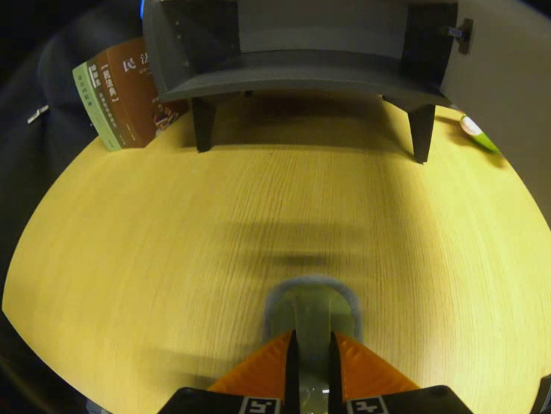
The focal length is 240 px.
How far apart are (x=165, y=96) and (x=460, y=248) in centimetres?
38.8

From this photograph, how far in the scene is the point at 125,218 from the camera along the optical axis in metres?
0.285

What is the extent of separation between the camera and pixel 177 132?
0.417 m

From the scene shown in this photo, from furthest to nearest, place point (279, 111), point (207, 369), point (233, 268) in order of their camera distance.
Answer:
point (279, 111) → point (233, 268) → point (207, 369)

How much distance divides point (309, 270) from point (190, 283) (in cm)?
11.2

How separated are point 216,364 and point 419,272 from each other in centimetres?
20.1

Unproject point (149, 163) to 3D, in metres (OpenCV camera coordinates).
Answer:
(-0.207, -0.085, 0.360)

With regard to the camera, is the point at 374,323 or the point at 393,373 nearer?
the point at 393,373

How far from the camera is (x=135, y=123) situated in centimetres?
36.2

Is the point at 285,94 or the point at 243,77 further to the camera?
the point at 285,94

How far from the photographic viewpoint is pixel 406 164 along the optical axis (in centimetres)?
28.5

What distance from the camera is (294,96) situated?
1.510ft

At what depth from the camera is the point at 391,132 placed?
1.113ft

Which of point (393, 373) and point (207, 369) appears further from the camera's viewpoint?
point (207, 369)

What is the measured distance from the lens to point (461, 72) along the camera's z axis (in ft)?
0.492

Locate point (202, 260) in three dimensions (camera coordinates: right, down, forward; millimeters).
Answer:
(-72, 57, 226)

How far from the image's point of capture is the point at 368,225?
0.747 feet

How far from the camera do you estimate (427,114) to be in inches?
9.62

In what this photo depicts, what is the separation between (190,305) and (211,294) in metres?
0.024

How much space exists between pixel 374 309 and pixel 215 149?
1.036 feet

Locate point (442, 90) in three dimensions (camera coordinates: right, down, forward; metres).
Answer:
(0.172, -0.155, 0.194)

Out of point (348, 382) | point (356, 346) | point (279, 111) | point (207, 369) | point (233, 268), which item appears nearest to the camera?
point (348, 382)

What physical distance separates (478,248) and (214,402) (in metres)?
0.270
